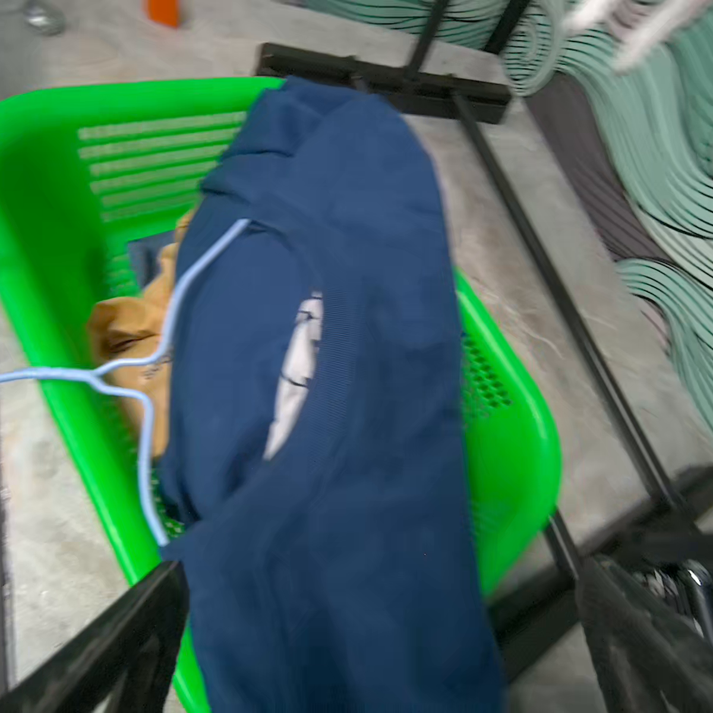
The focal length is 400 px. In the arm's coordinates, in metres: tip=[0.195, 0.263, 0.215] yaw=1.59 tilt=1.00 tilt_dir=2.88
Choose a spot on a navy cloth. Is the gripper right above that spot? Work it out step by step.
Navy cloth: at (319, 432)
Spot straight below the gripper: (284, 576)
Offset right in the image ≈ 0.007 m
Offset up in the image ≈ 0.059 m
Image right, in the arm's axes = (cos(yaw), sin(yaw)) = (cos(1.59), sin(1.59)) = (-0.019, 1.000)
Image up, in the arm's axes = (-sin(yaw), cos(yaw)) = (-1.000, -0.019)
Move = offset right × image right + offset up × image up = 0.007 × (-0.019, 1.000) + 0.059 × (-1.000, -0.019) = (-0.059, 0.006) m
Target = tip + move = (0.195, 0.263) + (-0.059, 0.006) = (0.136, 0.269) m
Length of the move = √((-0.059)² + 0.006²) = 0.059 m
Lined up (within 0.02 m)? 0.059 ≥ 0.02, so no
